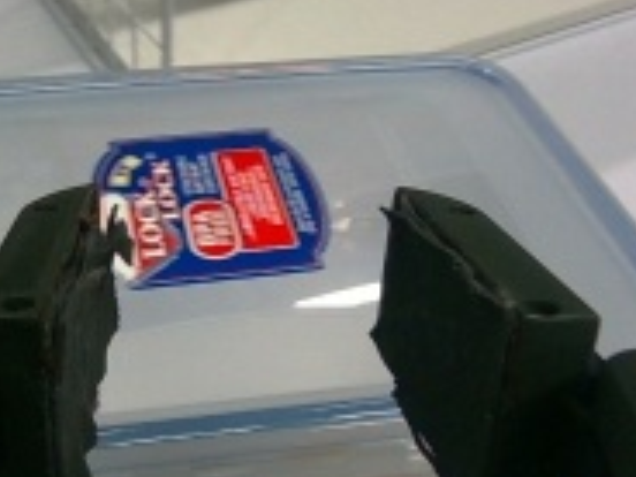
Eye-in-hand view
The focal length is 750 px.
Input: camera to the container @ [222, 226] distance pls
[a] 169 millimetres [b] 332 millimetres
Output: a
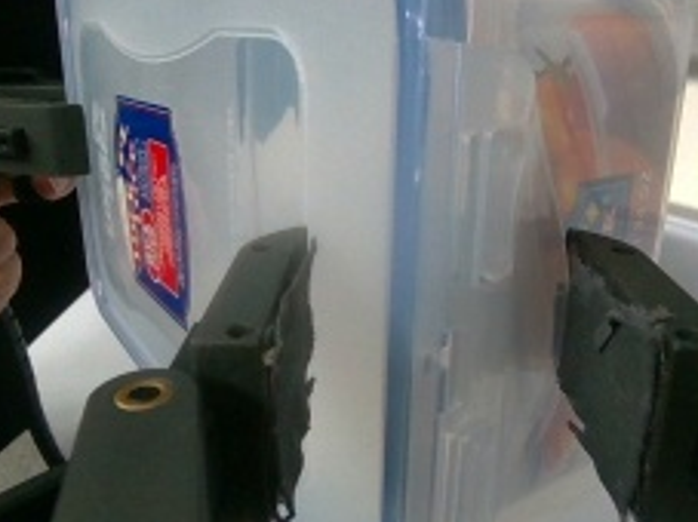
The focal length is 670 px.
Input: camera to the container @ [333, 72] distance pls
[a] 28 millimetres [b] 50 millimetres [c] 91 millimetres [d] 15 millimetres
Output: c
